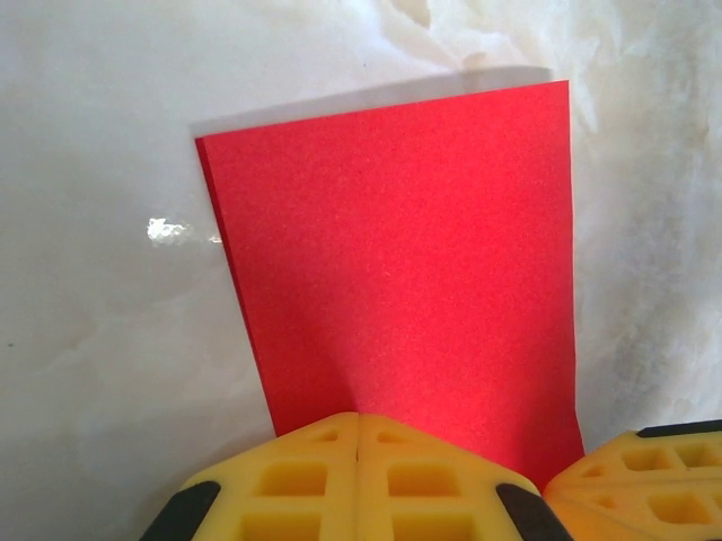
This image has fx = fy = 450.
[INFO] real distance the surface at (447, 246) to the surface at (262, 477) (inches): 2
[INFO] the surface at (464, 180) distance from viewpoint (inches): 4
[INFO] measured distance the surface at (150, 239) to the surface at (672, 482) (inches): 4
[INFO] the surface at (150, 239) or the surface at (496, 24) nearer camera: surface at (150, 239)
